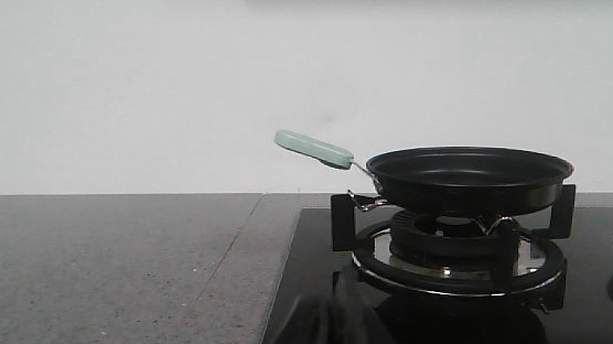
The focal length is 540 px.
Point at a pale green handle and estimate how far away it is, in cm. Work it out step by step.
Position in the image: (330, 153)
Endpoints: (276, 136), (352, 162)
Apparent size = sqrt((352 - 276)^2 + (162 - 136)^2) = 80 px
Actual size ≈ 6.0 cm
Depth = focal length * actual size / apparent size = 540 * 6.0 / 80 = 40.5 cm
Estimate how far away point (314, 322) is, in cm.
10.9
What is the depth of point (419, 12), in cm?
67.0
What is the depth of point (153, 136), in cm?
71.5
